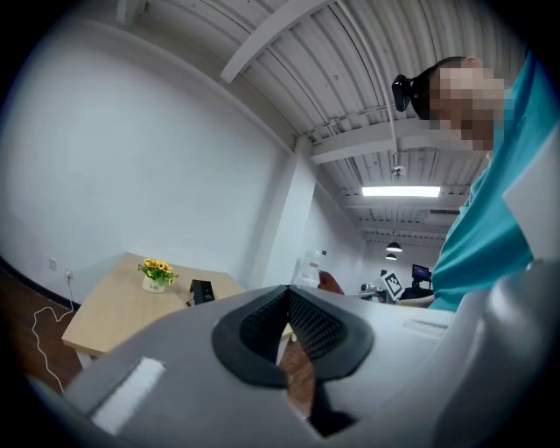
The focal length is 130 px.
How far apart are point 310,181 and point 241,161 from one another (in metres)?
0.994

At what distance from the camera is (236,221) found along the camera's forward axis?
135.9cm

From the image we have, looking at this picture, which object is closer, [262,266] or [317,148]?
[262,266]

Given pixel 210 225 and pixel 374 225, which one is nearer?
pixel 210 225

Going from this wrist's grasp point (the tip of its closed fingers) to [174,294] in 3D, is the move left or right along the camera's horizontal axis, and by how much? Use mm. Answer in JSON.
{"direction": "left", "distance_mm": 595}

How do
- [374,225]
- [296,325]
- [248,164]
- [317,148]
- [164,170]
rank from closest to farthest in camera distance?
[296,325] < [164,170] < [248,164] < [317,148] < [374,225]

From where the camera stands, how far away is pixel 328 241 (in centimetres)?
284.8

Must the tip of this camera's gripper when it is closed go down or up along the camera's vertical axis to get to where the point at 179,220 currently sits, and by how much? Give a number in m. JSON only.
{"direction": "up", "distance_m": 0.070}

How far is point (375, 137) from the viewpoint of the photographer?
1184mm

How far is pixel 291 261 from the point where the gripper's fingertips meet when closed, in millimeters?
1576

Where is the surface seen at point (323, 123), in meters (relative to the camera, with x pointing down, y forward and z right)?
(-1.318, 1.494, 0.561)

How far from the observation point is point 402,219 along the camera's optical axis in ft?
10.345

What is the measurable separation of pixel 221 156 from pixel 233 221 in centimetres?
68.3

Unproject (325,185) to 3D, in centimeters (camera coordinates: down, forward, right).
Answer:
(-72.0, 245.8, 84.9)

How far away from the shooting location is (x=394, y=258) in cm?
356.7

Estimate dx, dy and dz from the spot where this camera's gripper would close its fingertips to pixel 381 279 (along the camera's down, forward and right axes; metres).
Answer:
(0.094, 0.165, 0.248)

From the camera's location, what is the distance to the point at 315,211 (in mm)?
2419

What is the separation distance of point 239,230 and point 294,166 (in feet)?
3.492

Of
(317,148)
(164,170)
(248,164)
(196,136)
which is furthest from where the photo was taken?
(317,148)

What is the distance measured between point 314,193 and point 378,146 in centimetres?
132.6

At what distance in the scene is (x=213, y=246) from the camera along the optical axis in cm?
119.4

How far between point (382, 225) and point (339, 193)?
2.059m

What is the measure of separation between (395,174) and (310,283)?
5.833 ft

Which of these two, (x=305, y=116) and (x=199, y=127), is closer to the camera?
(x=199, y=127)

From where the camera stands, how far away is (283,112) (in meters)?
1.482

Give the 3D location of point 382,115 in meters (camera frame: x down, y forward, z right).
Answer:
(-1.266, 1.072, 1.197)

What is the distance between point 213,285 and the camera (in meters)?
0.890
